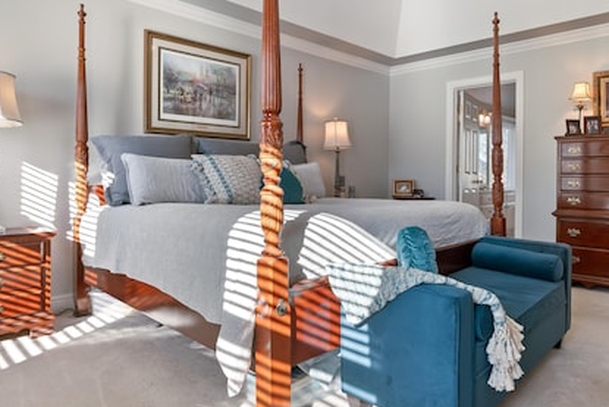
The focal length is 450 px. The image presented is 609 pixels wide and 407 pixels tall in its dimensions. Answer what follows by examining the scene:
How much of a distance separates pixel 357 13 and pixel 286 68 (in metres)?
0.93

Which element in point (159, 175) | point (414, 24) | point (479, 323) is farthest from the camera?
point (414, 24)

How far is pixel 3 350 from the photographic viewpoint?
9.35 ft

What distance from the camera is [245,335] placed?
1.78 m

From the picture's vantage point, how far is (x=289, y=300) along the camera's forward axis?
5.82 feet

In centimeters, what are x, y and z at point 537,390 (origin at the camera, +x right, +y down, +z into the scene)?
(111, 89, 206)

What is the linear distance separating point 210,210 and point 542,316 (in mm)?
1708

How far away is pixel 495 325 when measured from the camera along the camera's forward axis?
158cm

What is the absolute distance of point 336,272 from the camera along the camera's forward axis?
1816 mm

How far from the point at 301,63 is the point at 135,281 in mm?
3010

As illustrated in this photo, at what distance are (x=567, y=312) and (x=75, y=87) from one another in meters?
3.65

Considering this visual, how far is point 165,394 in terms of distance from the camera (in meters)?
2.22

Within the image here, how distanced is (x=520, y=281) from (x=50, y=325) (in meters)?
2.83

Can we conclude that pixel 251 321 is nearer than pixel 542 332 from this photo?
Yes

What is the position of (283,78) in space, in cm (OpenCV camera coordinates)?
(-20, -130, 461)

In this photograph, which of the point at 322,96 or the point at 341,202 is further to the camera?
the point at 322,96

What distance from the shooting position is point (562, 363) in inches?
90.9

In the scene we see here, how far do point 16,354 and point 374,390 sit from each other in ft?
6.83

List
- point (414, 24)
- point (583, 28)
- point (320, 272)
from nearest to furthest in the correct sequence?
point (320, 272) → point (583, 28) → point (414, 24)

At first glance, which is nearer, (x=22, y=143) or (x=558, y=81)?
(x=22, y=143)

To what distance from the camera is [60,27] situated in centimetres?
336

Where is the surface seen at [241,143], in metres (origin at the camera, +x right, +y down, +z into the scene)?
(-0.51, -0.51, 3.80)

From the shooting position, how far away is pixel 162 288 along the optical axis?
234 centimetres
